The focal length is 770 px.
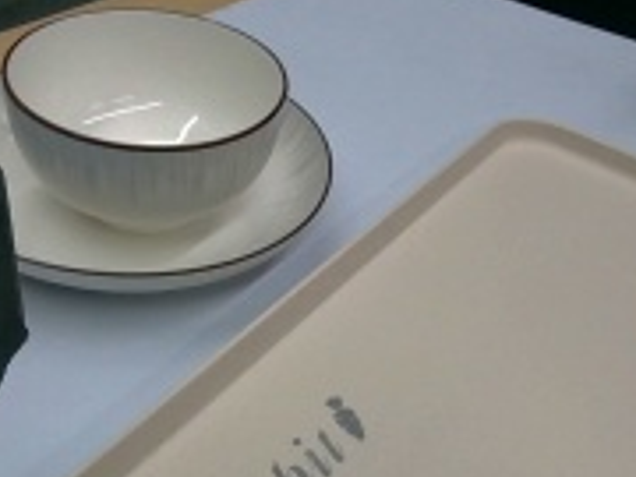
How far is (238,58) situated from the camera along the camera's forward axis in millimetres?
346

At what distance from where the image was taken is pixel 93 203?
0.295 m

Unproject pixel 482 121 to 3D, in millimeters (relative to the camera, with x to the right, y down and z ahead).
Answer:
(99, -71, 471)

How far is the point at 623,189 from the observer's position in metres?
0.430

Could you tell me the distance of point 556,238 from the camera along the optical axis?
0.383m

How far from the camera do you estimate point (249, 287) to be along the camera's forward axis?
330 millimetres

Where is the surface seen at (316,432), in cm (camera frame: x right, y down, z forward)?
(-0.1, 6.9, 27.2)

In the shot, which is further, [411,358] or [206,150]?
[411,358]

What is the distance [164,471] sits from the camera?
0.823ft

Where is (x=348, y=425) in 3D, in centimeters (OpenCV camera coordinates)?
(1.1, 6.7, 27.6)

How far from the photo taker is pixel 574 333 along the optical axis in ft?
1.085

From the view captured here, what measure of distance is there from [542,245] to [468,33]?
251mm

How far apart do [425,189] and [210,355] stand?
0.475 feet

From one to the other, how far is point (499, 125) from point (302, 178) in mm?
142

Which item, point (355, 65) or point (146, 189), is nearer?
point (146, 189)

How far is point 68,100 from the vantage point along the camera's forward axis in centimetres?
34.1

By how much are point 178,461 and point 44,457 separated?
0.045 meters

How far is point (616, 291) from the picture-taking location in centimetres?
35.6

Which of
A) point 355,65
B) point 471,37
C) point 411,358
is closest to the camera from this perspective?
point 411,358

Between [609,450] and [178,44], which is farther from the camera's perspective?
[178,44]

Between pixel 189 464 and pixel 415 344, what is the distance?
10.6 cm

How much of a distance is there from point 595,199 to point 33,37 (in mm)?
294

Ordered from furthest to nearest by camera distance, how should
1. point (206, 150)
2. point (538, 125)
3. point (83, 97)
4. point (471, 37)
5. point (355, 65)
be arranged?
point (471, 37) > point (355, 65) > point (538, 125) > point (83, 97) > point (206, 150)
